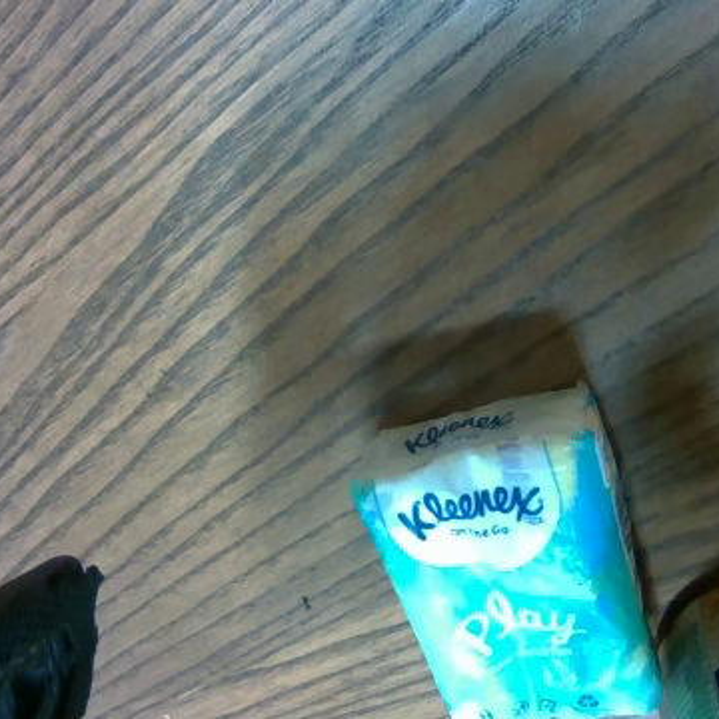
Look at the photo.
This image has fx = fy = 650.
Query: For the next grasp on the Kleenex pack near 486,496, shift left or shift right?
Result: Right, I think.
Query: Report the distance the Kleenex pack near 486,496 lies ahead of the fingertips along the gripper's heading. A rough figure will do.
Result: About 0.03m.
